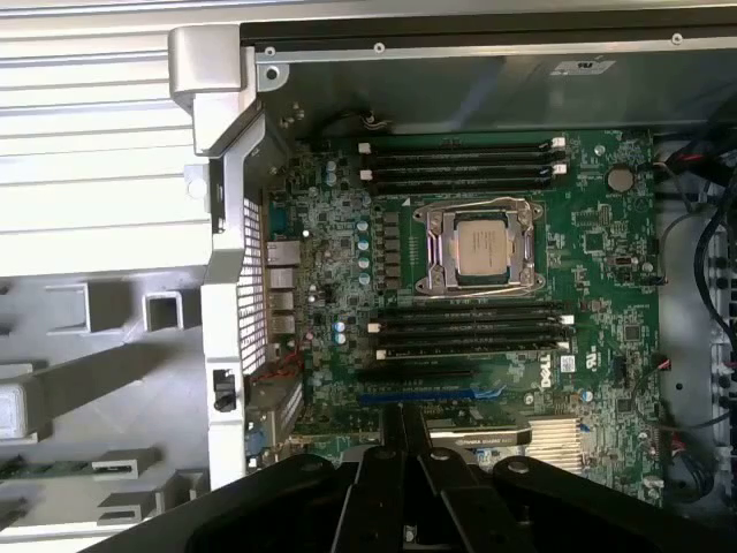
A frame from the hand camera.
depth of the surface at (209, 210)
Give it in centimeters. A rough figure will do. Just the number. 22
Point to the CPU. (483, 244)
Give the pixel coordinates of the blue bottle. Not found.
